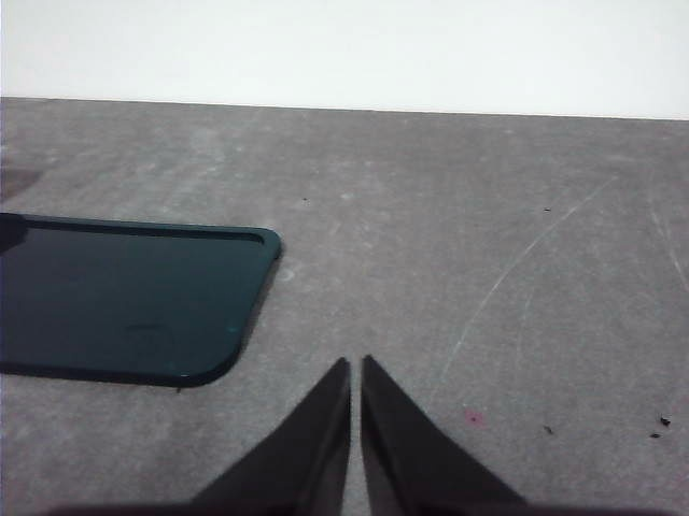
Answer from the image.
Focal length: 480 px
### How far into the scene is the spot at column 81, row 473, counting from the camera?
8.9 inches

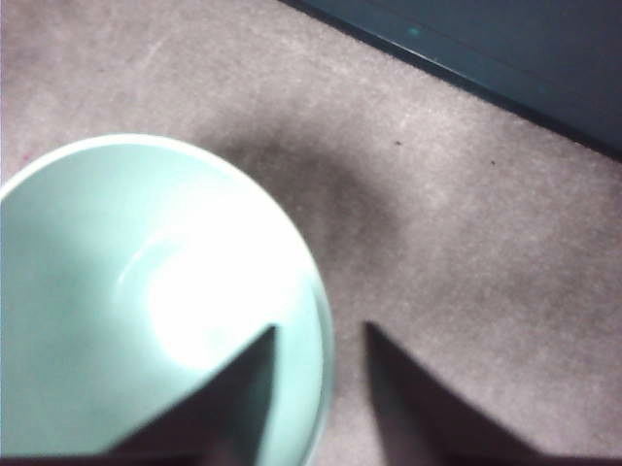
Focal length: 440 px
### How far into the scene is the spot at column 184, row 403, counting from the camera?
3.2 inches

